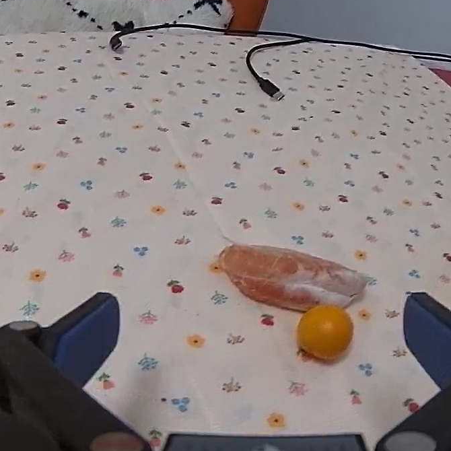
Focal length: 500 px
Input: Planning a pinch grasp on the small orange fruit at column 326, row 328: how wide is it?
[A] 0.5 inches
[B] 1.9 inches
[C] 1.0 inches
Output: C
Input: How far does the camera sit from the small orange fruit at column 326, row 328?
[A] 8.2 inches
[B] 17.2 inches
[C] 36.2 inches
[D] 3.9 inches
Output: A
